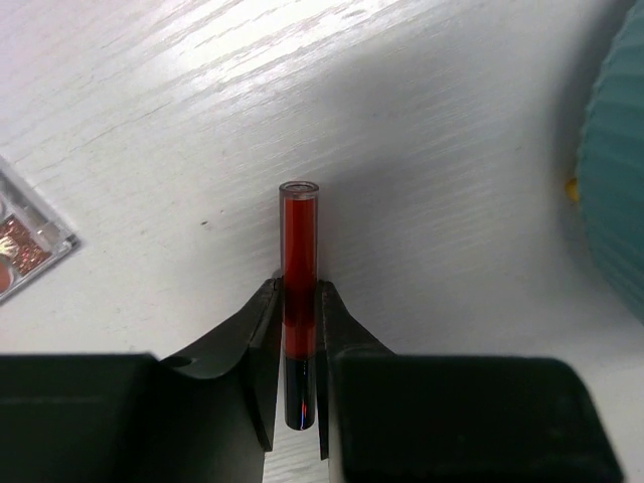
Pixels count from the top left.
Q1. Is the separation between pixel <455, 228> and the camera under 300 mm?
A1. Yes.

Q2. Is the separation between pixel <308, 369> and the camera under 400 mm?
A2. Yes.

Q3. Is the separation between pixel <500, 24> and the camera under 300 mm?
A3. Yes.

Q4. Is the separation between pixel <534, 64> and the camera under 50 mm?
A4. No.

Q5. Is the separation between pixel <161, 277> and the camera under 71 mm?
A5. No.

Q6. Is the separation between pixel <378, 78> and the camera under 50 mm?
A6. No.

